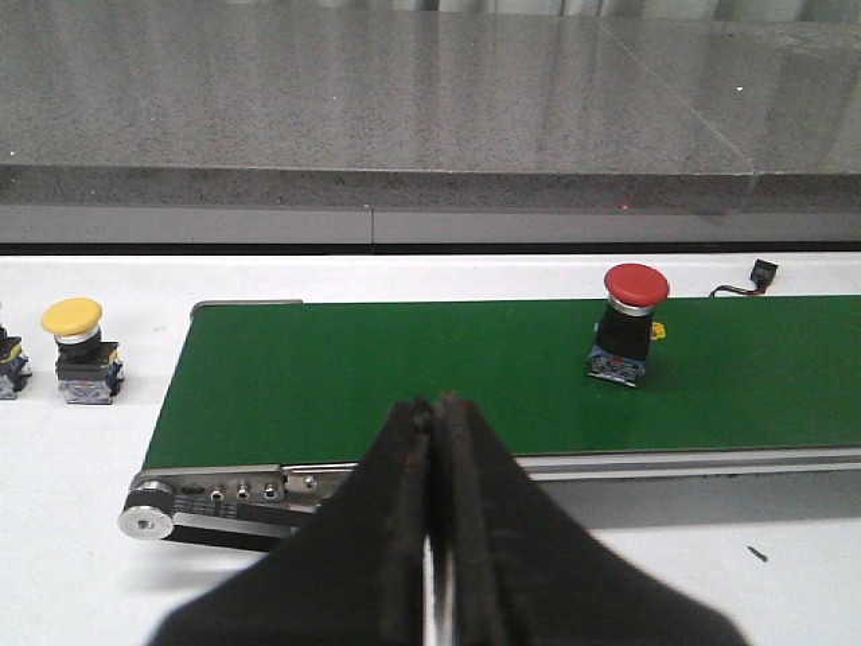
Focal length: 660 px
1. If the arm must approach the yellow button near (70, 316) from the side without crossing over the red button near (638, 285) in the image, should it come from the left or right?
left
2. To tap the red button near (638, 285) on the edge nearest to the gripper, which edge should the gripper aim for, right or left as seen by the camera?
left
